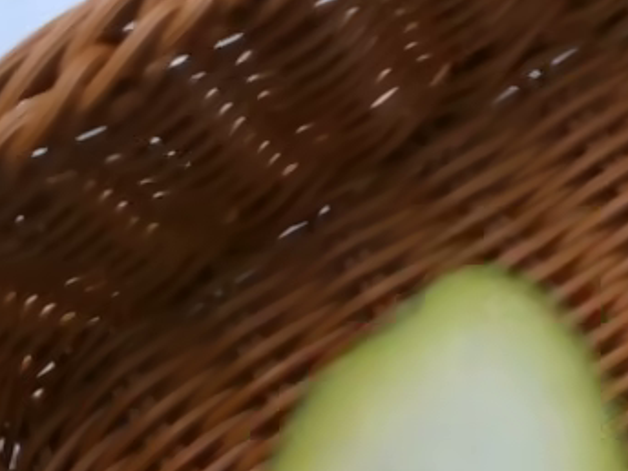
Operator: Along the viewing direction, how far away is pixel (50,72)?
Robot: approximately 175mm
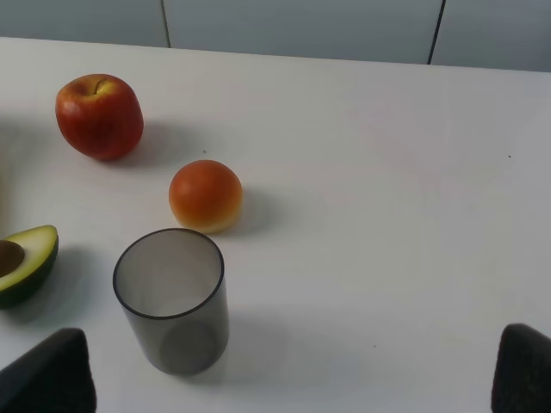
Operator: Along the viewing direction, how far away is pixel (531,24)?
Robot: approximately 682mm
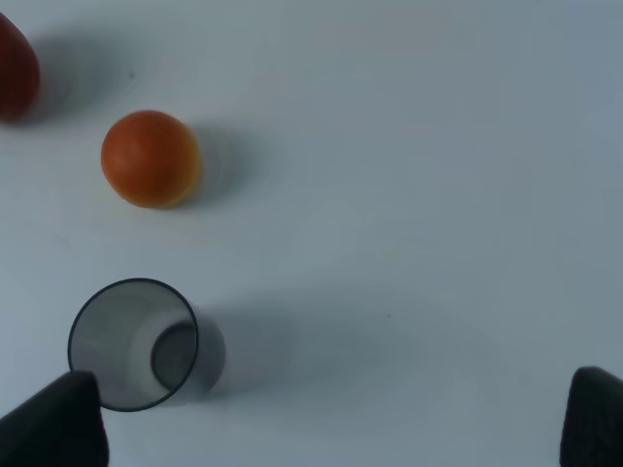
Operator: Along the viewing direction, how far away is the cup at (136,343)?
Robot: approximately 381mm
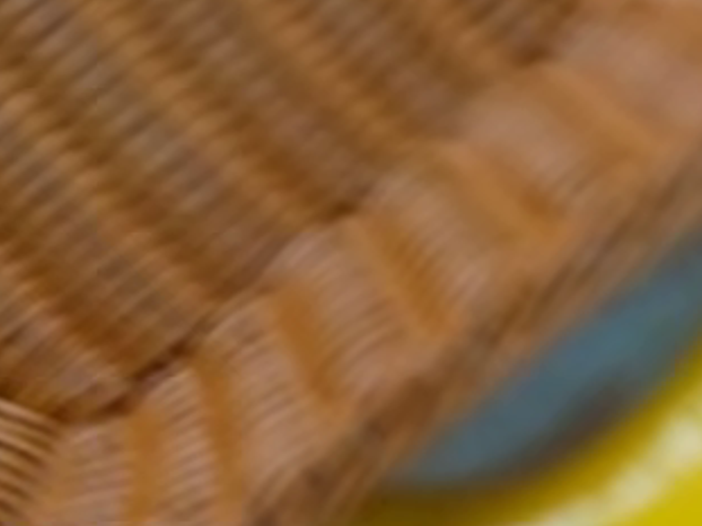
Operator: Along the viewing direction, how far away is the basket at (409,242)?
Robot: approximately 242mm
